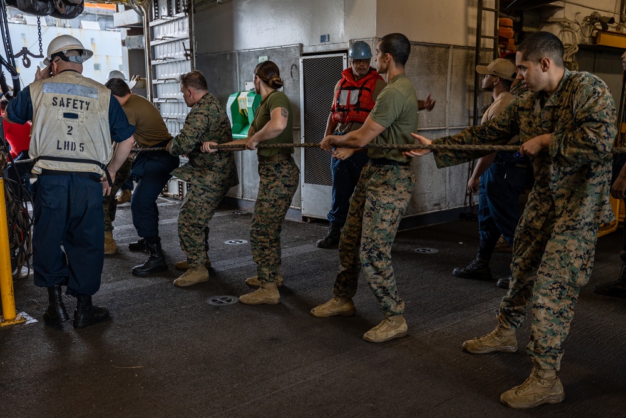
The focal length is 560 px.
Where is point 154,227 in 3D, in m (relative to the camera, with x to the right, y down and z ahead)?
(-1.47, 0.17, 5.17)

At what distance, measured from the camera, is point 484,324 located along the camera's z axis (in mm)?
3844

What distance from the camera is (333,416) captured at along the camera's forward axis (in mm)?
2691

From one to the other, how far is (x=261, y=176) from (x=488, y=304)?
79.4 inches

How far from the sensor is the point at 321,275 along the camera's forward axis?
5031mm

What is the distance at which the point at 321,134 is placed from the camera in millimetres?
6801

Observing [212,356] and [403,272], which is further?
[403,272]

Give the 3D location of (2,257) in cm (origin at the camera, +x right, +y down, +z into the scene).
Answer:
(-214, 33, 382)

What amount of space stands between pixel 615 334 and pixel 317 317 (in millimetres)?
1988

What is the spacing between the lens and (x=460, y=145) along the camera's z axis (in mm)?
3203

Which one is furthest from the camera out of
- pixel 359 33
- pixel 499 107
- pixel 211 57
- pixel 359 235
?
pixel 211 57

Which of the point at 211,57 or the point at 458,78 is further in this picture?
the point at 211,57

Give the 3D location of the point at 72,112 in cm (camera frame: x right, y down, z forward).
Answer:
(-159, -64, 367)

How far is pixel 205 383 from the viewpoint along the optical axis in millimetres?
3018

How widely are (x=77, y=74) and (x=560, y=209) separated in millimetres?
3137

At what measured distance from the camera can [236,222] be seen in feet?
24.2

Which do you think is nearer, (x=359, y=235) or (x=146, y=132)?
(x=359, y=235)

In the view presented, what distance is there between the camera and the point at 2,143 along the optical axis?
13.5 ft

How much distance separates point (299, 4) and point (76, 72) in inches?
151

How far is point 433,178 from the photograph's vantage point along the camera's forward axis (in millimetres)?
7059

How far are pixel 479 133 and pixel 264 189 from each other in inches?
67.4

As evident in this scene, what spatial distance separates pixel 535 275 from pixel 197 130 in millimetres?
2805

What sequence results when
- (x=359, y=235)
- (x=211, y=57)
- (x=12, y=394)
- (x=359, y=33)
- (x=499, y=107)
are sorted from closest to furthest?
(x=12, y=394) < (x=359, y=235) < (x=499, y=107) < (x=359, y=33) < (x=211, y=57)
